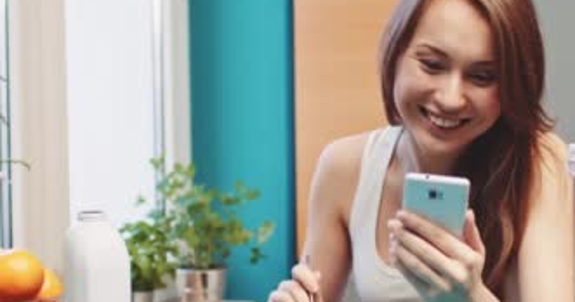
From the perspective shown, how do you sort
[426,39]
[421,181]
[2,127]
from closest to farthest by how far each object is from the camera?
1. [421,181]
2. [426,39]
3. [2,127]

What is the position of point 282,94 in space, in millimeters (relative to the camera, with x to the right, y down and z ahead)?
(-12, -135, 3282)

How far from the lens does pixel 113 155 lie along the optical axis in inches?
132

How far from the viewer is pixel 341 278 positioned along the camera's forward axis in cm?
230

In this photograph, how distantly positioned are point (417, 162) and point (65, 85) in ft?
3.37

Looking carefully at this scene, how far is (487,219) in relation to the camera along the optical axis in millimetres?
2042

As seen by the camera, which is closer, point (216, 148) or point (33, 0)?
point (33, 0)

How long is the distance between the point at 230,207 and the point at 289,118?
0.85ft

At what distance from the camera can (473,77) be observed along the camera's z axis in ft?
6.30

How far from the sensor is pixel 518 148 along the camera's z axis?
2033 mm

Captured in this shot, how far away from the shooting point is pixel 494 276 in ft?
6.71

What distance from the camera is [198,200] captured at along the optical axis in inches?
121

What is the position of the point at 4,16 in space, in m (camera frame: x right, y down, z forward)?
(-0.58, -0.28, 2.82)

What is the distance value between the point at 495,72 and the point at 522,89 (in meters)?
0.04

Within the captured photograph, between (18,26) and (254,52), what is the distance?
0.68 metres

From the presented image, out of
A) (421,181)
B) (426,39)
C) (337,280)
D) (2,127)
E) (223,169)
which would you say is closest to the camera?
(421,181)

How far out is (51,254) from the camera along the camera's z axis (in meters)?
2.90

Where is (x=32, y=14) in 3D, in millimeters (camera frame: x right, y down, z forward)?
(-526, -281, 2842)

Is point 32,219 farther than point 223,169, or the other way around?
point 223,169

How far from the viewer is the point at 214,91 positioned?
3378mm

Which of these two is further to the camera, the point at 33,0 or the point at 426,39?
the point at 33,0

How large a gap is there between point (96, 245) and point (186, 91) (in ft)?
5.59

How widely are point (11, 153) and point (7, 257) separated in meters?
1.08
